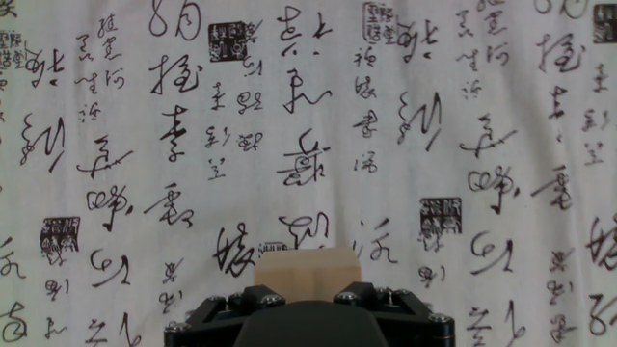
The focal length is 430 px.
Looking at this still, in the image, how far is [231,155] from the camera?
1.136 feet

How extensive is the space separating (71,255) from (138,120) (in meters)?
0.121

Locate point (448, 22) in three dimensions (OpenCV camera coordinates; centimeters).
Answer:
(10.5, -12.0, 33.5)

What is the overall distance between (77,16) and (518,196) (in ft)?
1.231

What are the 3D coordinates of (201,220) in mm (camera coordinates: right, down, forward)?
(-88, 32, 346)

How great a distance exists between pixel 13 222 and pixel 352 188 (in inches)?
10.83

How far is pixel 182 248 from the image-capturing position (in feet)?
1.135

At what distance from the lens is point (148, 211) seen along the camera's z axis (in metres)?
0.347

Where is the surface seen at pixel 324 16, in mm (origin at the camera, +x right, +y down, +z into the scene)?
(9, -127, 341)

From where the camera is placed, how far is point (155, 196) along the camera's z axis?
347 millimetres

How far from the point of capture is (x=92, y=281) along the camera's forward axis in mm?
350

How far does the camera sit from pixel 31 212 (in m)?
0.352

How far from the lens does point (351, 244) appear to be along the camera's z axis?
1.118 ft

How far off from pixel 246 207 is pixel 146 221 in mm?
80

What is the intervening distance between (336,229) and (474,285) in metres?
0.114

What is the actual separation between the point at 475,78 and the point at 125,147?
280mm

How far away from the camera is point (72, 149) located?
35.1 centimetres

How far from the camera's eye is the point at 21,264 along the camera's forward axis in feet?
1.157
